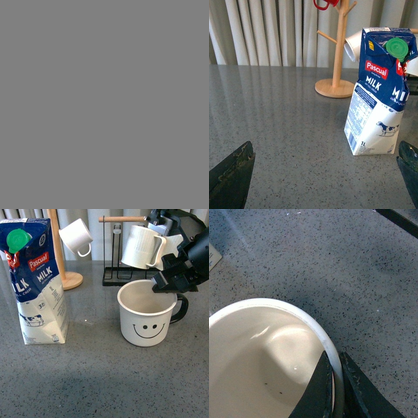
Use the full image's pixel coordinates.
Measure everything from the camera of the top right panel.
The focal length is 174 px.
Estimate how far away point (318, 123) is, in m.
0.39
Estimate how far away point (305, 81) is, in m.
0.60
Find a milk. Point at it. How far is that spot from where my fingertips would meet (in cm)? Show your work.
Where the fingertips would meet: at (322, 143), depth ~ 10.2 cm
Milk: at (379, 91), depth ~ 25.4 cm
Forward = object depth - fingertip depth = 25.4 - 10.2 = 15.2 cm
Right of the fingertips ~ 9.7 cm
Down from the fingertips ~ -4.4 cm
Distance = sqrt(forward**2 + right**2 + down**2) = sqrt(15.2**2 + 9.7**2 + (-4.4)**2) = 18.6 cm
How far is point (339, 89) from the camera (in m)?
0.52
